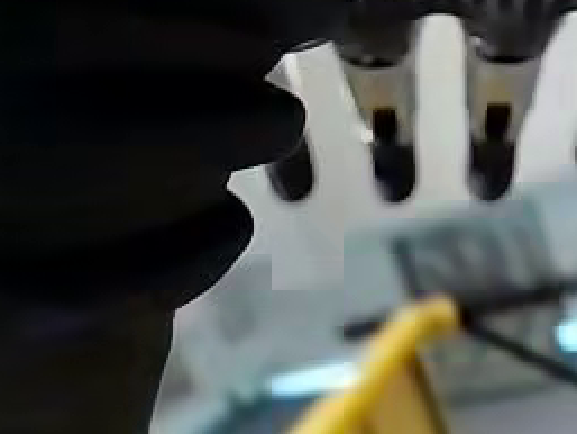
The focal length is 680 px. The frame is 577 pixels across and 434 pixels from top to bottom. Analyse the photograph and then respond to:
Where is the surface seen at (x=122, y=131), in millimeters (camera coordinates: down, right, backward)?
(-6, -12, -55)

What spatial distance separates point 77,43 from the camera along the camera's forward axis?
0.052 meters

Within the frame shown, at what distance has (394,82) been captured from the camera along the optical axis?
0.138 meters

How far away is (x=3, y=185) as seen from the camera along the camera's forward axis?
5.2cm

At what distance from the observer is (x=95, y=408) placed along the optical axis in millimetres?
63

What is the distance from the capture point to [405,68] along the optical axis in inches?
5.31

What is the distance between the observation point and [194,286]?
6.5 centimetres

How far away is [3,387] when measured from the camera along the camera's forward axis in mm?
59

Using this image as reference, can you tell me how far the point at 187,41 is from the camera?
5.8 cm

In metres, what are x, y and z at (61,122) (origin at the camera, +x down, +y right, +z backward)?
(-0.006, -0.016, -0.052)

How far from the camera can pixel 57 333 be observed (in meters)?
0.056

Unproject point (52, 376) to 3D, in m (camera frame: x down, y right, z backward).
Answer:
(0.013, -0.019, -0.059)

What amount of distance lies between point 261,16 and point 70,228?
24mm
